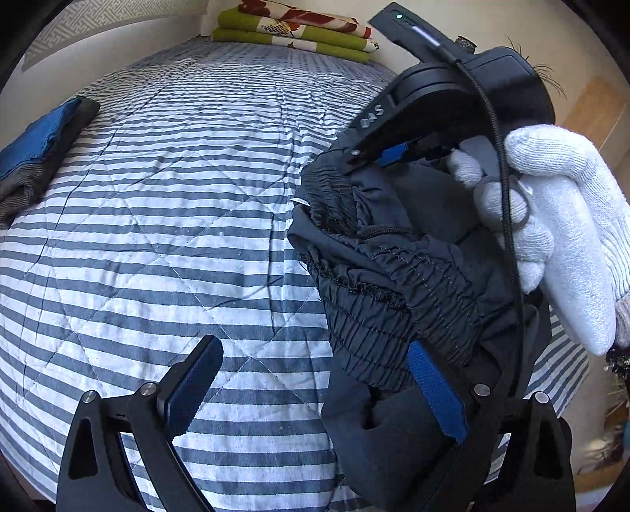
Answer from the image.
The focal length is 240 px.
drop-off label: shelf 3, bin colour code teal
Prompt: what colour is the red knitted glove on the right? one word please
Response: white

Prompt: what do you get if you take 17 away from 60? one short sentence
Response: 60 minus 17 is 43.

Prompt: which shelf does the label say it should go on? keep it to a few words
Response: shelf 3

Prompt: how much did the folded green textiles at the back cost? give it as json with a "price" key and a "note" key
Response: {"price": null, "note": "can't tell the price from a photo"}

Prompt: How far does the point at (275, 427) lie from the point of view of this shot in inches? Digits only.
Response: 5.6

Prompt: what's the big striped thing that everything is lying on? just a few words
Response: a bed with a striped cover

